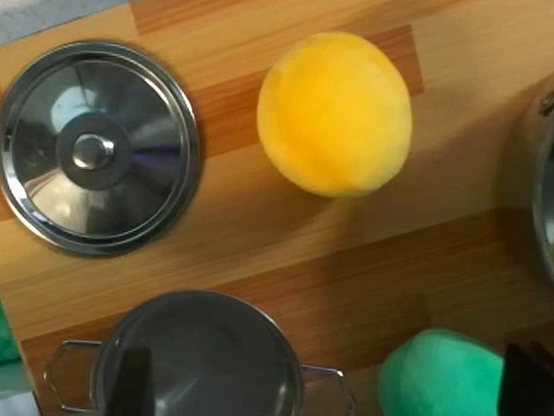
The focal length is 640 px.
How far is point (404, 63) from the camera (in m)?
0.33
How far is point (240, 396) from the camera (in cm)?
36.3
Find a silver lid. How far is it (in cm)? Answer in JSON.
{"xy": [98, 156], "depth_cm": 33.0}
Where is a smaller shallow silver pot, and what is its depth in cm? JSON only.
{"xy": [228, 369], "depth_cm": 36.0}
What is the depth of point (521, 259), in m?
0.34
